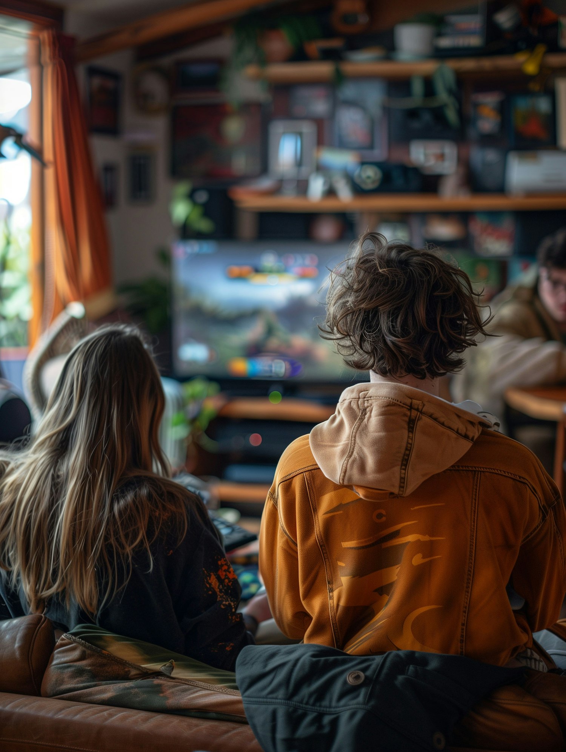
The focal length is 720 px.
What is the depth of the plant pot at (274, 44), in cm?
383.0
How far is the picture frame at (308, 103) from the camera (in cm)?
397.1
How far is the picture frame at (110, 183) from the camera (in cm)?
413.3
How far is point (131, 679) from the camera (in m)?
1.121
